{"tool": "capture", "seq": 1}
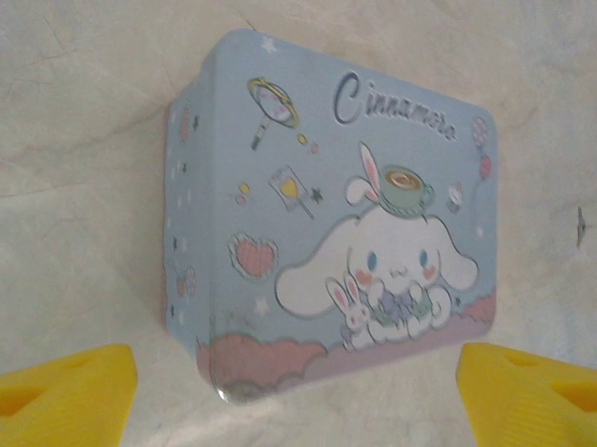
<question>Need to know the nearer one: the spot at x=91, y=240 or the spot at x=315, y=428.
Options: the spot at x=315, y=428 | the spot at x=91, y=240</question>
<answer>the spot at x=91, y=240</answer>
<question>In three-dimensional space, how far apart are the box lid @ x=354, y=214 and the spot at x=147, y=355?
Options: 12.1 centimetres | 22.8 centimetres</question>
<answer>12.1 centimetres</answer>
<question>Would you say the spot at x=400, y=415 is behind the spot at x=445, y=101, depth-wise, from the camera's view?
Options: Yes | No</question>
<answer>Yes</answer>
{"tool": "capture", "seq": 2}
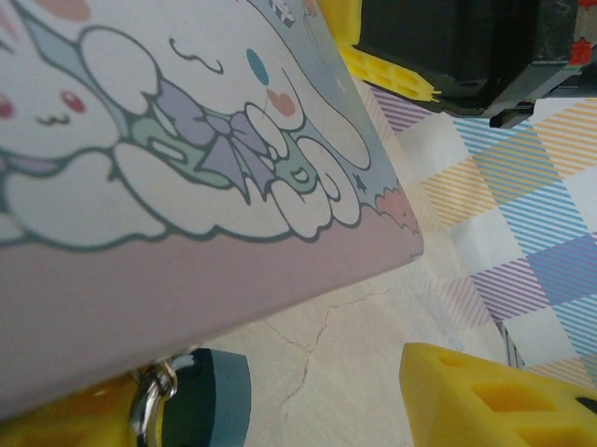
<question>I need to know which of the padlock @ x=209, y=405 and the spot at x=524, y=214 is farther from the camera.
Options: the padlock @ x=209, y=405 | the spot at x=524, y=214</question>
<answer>the spot at x=524, y=214</answer>
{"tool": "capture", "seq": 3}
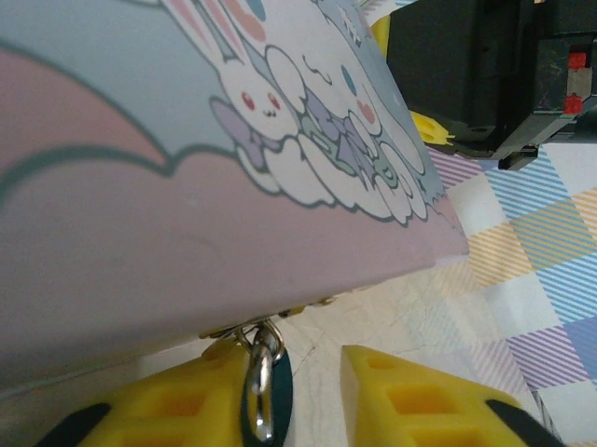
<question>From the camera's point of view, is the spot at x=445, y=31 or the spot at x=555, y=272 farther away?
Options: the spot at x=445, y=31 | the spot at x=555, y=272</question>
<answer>the spot at x=555, y=272</answer>
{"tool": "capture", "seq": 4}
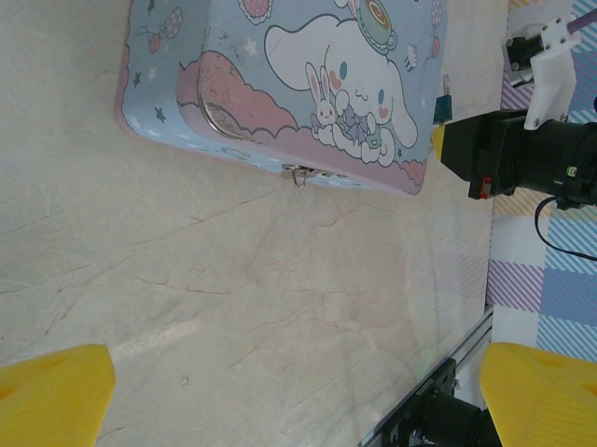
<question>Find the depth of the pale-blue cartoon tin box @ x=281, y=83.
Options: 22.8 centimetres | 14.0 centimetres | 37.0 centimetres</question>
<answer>14.0 centimetres</answer>
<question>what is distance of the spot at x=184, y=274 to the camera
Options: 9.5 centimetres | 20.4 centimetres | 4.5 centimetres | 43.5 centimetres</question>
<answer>20.4 centimetres</answer>
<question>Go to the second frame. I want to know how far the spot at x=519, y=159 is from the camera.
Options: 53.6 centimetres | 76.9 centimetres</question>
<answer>53.6 centimetres</answer>
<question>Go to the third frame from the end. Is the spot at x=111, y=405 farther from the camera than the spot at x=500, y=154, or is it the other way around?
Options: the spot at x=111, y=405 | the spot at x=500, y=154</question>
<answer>the spot at x=500, y=154</answer>
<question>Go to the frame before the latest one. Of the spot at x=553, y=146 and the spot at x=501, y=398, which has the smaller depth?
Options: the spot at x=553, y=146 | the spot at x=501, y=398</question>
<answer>the spot at x=501, y=398</answer>
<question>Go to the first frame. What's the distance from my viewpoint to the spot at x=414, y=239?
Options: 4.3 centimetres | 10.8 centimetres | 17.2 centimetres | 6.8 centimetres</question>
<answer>17.2 centimetres</answer>
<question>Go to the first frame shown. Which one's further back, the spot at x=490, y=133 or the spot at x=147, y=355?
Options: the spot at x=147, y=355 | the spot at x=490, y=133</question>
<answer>the spot at x=490, y=133</answer>
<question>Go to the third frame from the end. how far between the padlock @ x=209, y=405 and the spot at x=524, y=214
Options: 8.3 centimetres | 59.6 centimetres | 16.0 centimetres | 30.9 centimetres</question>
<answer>59.6 centimetres</answer>
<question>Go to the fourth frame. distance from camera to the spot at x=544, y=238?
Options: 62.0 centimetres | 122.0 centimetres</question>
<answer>62.0 centimetres</answer>
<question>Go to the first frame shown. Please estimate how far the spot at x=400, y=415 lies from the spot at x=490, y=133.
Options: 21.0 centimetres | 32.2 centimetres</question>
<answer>21.0 centimetres</answer>
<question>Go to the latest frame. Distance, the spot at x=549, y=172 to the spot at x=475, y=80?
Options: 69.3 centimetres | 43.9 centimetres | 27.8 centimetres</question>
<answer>27.8 centimetres</answer>
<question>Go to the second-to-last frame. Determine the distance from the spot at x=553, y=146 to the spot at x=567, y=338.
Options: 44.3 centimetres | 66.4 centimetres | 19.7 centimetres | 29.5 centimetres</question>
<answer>29.5 centimetres</answer>
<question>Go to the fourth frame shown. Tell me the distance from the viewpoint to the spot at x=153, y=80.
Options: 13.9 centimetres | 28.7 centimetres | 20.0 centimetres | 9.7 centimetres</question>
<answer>13.9 centimetres</answer>
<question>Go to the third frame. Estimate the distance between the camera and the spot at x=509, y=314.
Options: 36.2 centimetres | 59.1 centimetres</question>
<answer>59.1 centimetres</answer>
